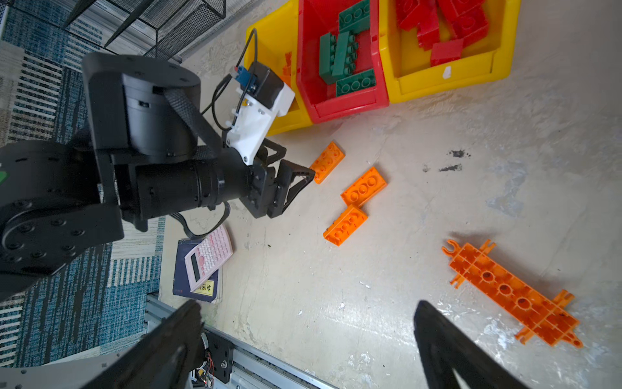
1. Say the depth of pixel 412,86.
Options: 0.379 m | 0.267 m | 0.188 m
0.267 m
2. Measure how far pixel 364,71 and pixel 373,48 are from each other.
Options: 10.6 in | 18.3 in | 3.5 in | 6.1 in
3.5 in
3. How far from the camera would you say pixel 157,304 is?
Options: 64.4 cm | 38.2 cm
64.4 cm
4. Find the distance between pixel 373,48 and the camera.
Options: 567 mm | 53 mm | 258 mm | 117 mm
258 mm
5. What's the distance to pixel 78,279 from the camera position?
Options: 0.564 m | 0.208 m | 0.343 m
0.564 m
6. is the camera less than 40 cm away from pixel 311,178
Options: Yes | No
Yes
